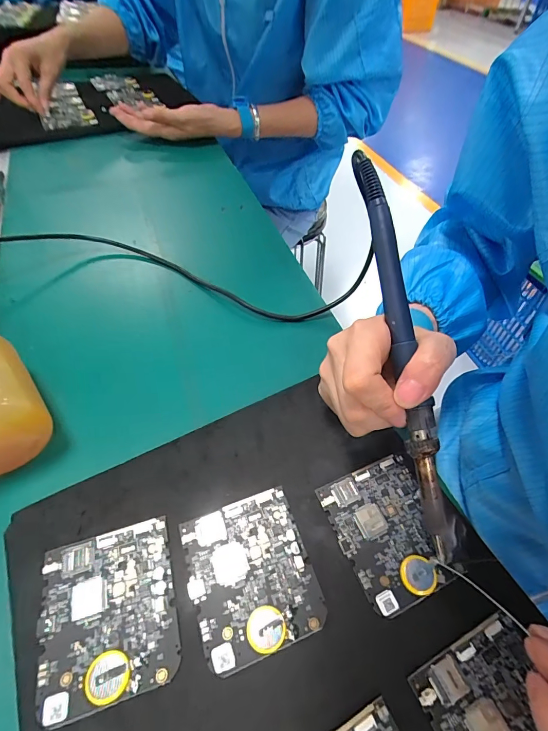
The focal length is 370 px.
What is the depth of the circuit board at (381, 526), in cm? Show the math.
Opposite edges: (357, 470), (417, 601)
Real size across the view ≈ 8.9 cm
Size in the image = √((417 − 357)² + (601 − 470)²) = 144 px
Distance = focal length × real size / size in the image = 370 × 8.9 / 144 = 22.9 cm
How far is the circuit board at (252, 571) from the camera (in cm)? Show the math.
Opposite edges: (219, 509), (274, 653)
Real size across the view ≈ 8.7 cm
Size in the image = √((274 − 219)² + (653 − 509)²) = 154 px
Distance = focal length × real size / size in the image = 370 × 8.7 / 154 = 20.9 cm
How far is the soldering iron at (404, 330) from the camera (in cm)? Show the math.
Opposite edges: (363, 151), (449, 563)
Real size across the view ≈ 25.1 cm
Size in the image = √((449 − 363)² + (563 − 151)²) = 421 px
Distance = focal length × real size / size in the image = 370 × 25.1 / 421 = 22.1 cm
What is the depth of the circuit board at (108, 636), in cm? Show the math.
Opposite edges: (162, 517), (41, 726)
Real size across the view ≈ 12.8 cm
Size in the image = √((162 − 41)² + (726 − 517)²) = 241 px
Distance = focal length × real size / size in the image = 370 × 12.8 / 241 = 19.7 cm
